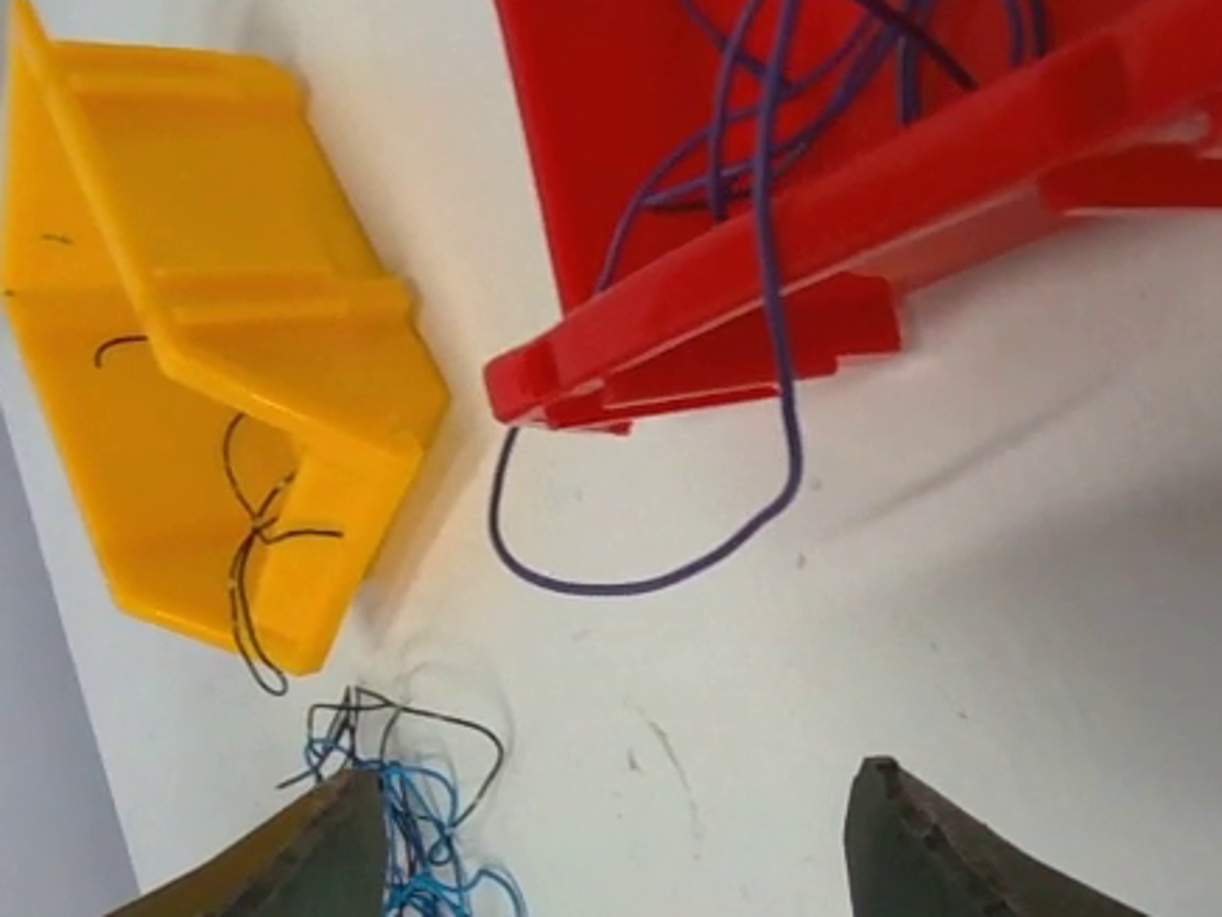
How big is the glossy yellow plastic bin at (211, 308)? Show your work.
Physical size ≈ 18.7 cm
Opposite edges: (112, 45), (333, 640)
Size in pixels = sqrt((333 - 112)^2 + (640 - 45)^2) = 635 px
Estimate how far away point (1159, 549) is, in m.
0.190
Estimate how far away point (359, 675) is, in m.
0.443
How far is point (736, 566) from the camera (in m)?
0.269
